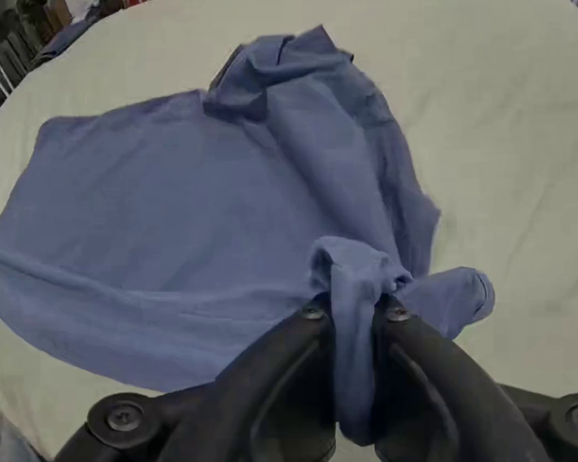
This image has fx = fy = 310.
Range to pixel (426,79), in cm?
28.2
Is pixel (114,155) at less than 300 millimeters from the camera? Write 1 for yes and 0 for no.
0
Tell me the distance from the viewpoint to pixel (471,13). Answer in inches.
12.5
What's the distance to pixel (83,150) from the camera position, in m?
0.412
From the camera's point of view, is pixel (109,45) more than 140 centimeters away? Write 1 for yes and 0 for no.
0
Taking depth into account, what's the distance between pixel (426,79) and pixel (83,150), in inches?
19.5
